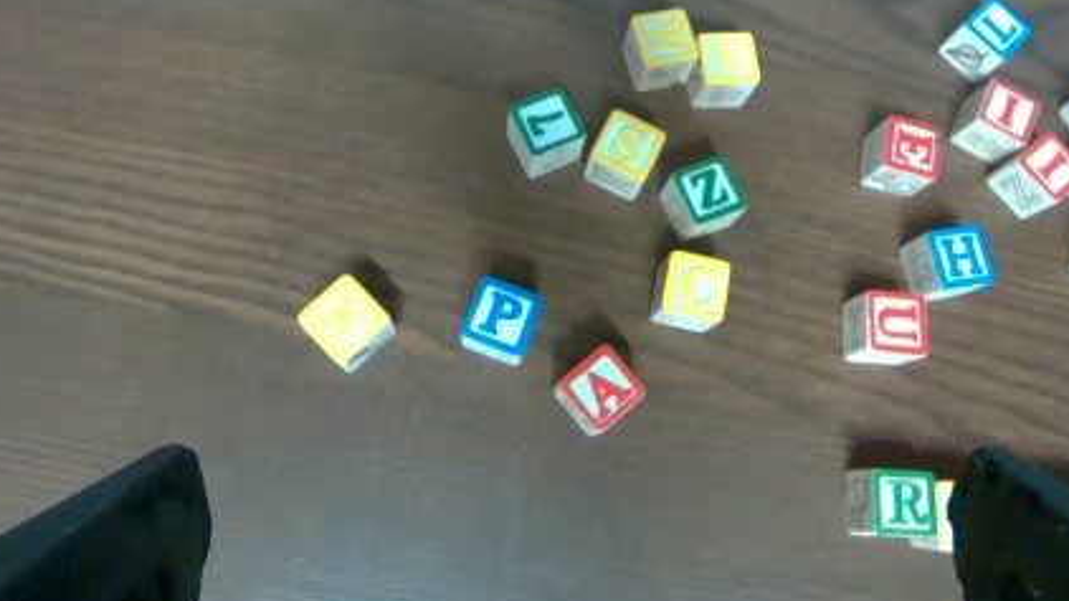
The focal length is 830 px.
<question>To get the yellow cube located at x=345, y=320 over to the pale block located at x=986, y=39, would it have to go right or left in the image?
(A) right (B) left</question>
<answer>A</answer>
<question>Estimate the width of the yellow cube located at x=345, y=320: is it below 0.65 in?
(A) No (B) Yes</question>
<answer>A</answer>
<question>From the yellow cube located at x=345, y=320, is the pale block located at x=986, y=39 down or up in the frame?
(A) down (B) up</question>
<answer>B</answer>
